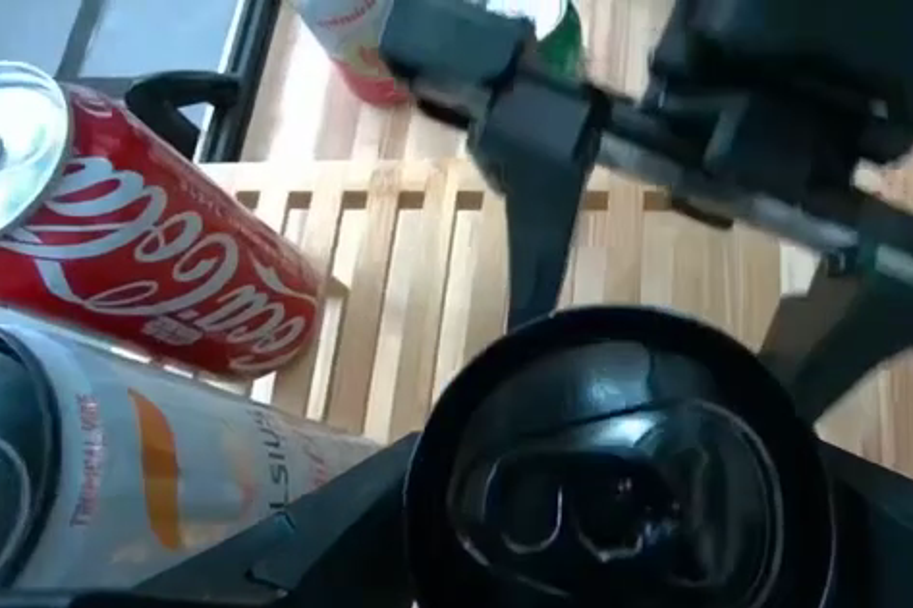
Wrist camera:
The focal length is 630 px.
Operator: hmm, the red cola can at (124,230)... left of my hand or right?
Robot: Left!
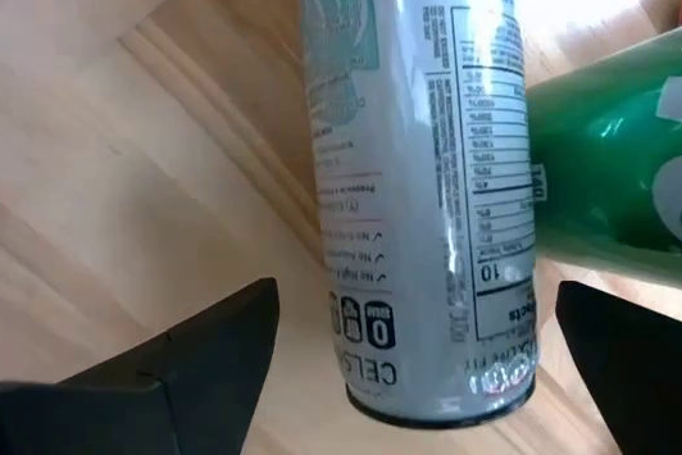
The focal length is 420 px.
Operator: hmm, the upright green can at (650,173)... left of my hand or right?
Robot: Right!
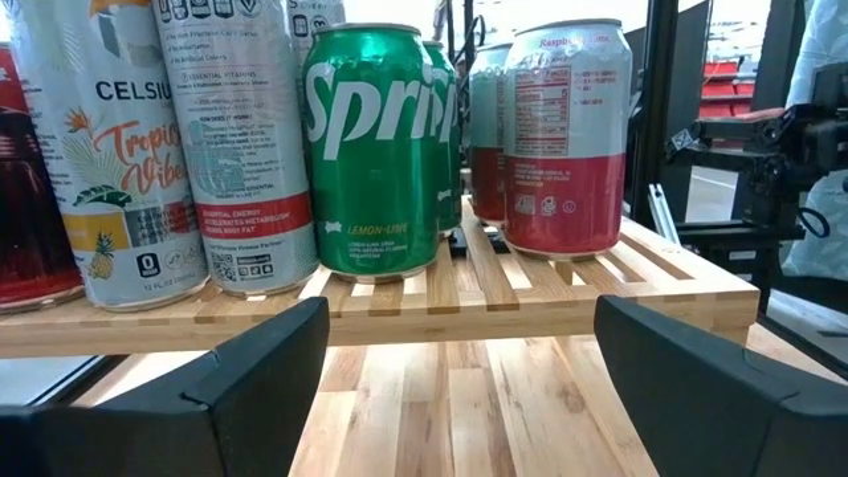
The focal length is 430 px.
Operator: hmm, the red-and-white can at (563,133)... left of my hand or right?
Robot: Right!
